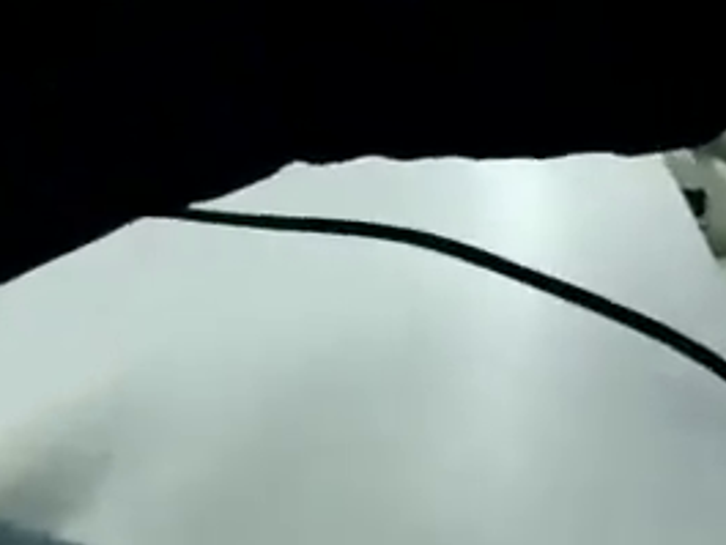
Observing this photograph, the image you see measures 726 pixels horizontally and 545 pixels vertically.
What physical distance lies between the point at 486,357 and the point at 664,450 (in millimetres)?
85

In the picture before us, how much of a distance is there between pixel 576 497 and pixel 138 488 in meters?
0.165

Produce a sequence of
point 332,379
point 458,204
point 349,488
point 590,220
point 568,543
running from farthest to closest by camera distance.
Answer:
point 458,204 > point 590,220 > point 332,379 > point 349,488 > point 568,543

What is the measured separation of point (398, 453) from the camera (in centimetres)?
18.3

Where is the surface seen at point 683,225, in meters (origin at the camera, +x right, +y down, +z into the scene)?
(0.166, -0.031, 0.272)

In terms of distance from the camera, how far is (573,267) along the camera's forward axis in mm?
264

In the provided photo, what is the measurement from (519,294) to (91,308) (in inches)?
14.62

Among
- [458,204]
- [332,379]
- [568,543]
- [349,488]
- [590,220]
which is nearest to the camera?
[568,543]

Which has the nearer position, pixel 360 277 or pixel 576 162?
pixel 360 277

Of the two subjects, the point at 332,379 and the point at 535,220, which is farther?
the point at 535,220

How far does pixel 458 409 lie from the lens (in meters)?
0.194

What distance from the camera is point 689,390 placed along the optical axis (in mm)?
165

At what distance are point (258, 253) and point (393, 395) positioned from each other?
24.6cm

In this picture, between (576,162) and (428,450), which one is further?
(576,162)

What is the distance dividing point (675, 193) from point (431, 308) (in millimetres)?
175

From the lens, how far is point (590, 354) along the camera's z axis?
0.653ft

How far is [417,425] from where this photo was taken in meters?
0.193

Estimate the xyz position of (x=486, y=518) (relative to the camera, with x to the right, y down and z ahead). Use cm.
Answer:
(3.4, 6.6, 14.6)

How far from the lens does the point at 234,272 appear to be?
1.351 feet

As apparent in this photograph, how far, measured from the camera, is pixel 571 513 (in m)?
0.138

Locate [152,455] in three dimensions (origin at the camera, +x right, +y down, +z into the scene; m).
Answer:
(-0.090, 0.075, 0.226)

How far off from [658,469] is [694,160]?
3.210ft

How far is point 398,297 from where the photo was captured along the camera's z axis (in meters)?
0.290
